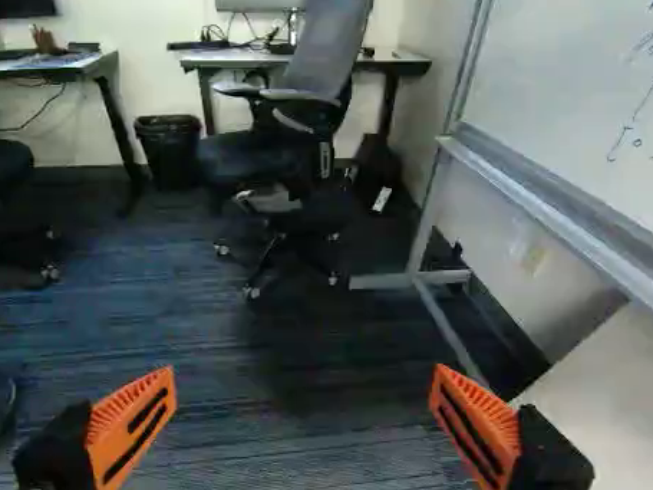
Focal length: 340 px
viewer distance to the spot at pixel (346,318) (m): 1.38
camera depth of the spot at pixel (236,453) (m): 0.89
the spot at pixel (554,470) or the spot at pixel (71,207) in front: spot at pixel (554,470)
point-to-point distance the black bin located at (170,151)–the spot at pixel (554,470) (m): 2.35
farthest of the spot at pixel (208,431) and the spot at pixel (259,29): spot at pixel (259,29)
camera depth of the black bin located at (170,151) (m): 2.12
